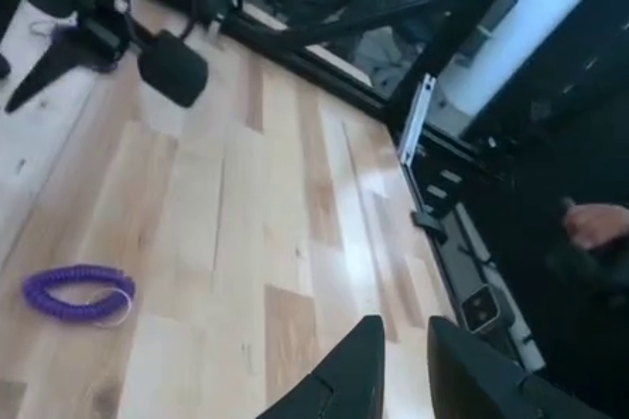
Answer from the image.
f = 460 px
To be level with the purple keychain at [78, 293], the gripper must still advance 16.2 centimeters.
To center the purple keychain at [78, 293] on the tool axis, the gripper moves 19.1 centimeters left and 6.2 centimeters down.
